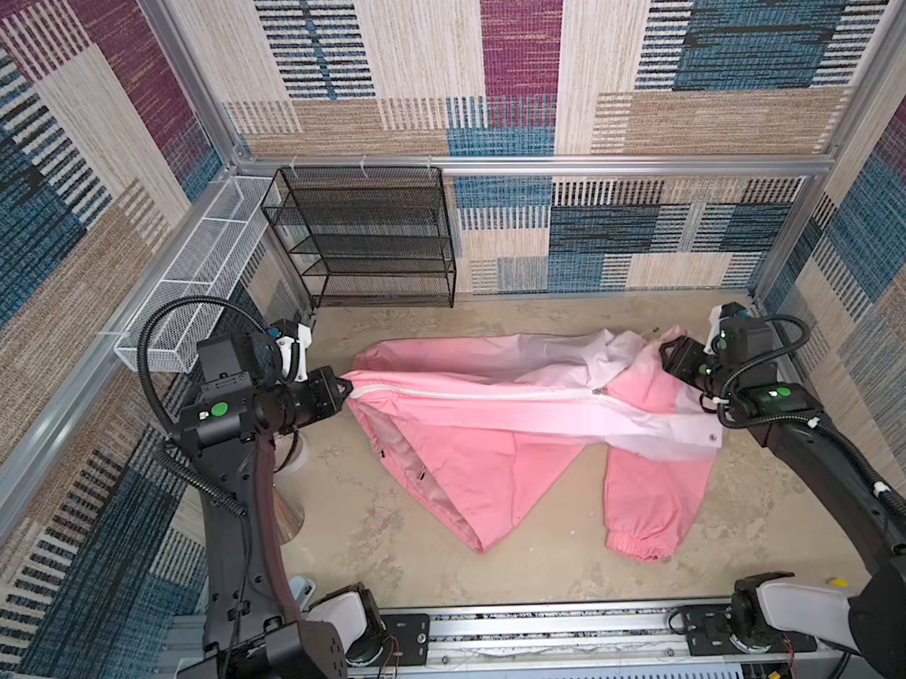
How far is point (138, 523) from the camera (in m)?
0.711
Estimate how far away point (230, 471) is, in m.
0.443
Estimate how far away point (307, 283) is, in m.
1.214
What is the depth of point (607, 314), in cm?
118.6
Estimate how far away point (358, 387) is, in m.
0.743
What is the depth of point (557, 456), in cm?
93.9
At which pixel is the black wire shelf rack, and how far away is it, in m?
(358, 237), 1.119 m
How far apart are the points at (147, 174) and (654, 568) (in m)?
1.043
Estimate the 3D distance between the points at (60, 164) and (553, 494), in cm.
87.7
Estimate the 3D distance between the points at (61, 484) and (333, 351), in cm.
58.1
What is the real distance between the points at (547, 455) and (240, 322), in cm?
68.8
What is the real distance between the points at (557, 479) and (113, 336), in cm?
73.7
